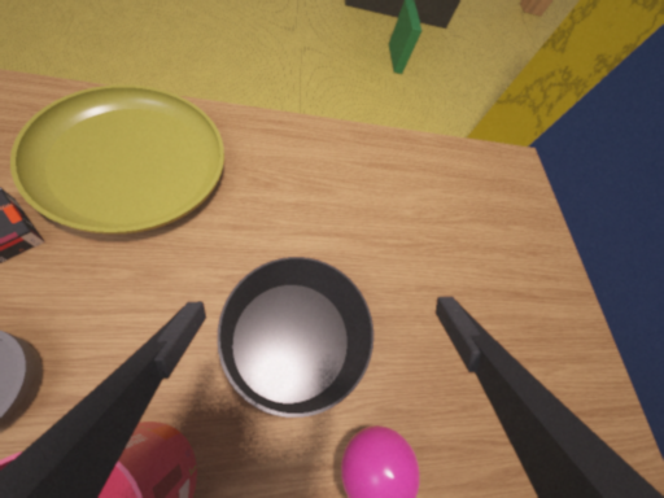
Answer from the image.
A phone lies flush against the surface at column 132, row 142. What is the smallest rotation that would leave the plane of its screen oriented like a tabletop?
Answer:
0°
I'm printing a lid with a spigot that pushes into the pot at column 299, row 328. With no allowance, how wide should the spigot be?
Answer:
11.2 cm
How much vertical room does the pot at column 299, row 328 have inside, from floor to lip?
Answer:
5.3 cm
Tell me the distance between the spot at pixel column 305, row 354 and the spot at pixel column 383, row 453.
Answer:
9.7 cm
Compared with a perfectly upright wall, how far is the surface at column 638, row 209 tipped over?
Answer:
0°
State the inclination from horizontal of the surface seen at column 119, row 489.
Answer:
0°
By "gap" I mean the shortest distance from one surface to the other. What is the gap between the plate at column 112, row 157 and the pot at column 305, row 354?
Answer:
9.6 cm
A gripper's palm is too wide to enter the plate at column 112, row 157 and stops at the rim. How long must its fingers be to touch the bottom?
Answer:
1.6 cm
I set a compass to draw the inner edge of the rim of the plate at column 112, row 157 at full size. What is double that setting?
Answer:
17.1 cm
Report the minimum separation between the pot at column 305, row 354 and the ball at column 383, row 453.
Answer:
3.2 cm
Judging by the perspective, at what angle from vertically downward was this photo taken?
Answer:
28°
